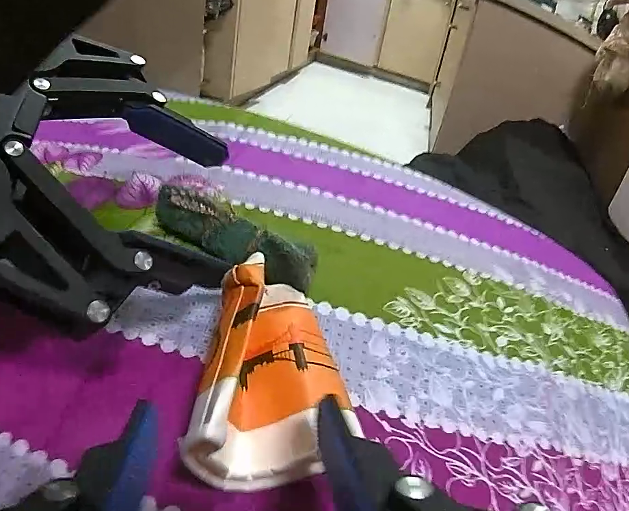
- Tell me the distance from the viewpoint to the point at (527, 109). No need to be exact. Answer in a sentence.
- The z-distance from the camera to the point at (527, 109) is 127 centimetres.
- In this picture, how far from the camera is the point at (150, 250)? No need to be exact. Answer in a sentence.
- Looking through the camera, the point at (150, 250) is about 15 centimetres away.
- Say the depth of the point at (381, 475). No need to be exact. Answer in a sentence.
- The estimated depth of the point at (381, 475) from the camera is 8 centimetres.
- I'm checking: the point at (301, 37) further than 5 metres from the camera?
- No
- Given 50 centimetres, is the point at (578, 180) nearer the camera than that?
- No
